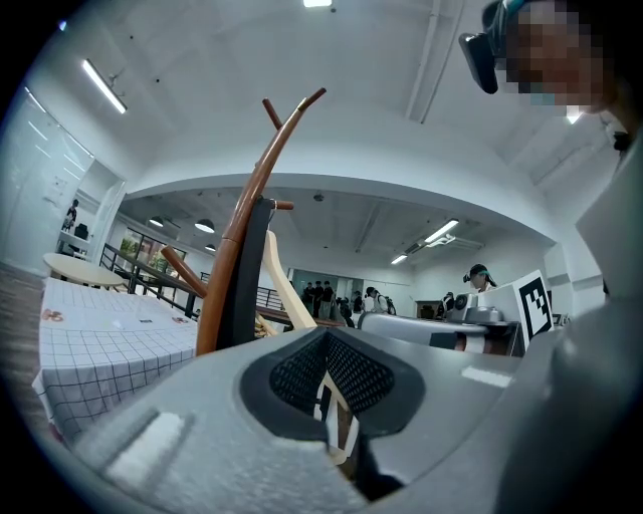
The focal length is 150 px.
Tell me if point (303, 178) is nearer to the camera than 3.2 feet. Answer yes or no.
no
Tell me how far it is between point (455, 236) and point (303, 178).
12.7 feet
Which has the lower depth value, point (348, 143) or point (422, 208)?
point (348, 143)
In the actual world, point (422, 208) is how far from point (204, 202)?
18.8 feet
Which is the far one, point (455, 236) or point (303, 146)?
point (455, 236)
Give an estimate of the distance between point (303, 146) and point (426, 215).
10.9 feet
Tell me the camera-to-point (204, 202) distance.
11.5 feet
